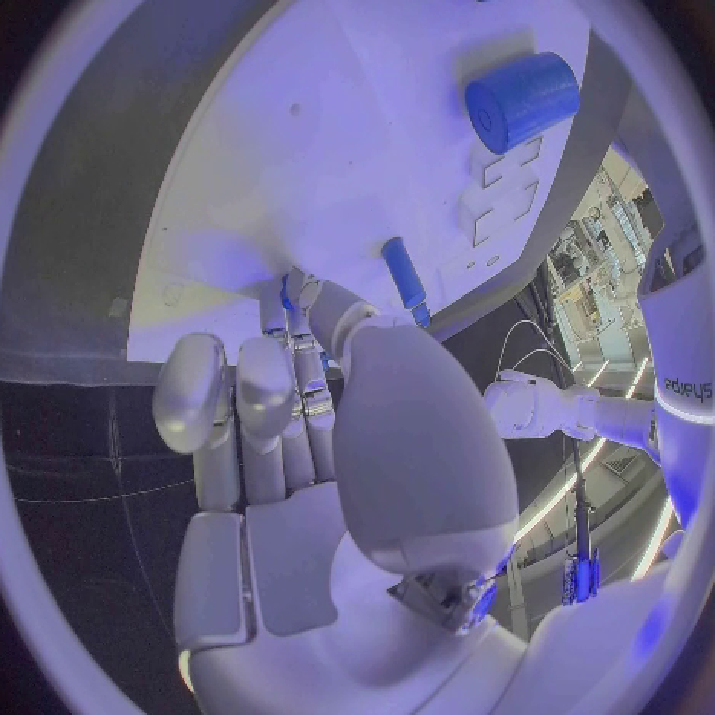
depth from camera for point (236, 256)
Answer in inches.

4.1 inches

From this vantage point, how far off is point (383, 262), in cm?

17.0 centimeters

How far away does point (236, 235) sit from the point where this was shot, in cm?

9.2 centimeters

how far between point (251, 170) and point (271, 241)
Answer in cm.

4.0 centimeters

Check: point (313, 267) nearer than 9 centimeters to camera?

no

